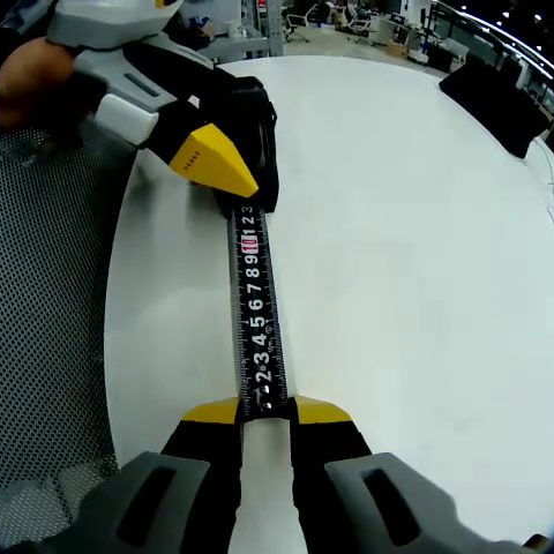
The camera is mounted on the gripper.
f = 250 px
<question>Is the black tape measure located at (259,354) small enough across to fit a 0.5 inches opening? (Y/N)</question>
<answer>N</answer>
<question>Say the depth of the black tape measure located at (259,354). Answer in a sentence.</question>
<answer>The black tape measure located at (259,354) sits 4.8 inches from the camera.</answer>
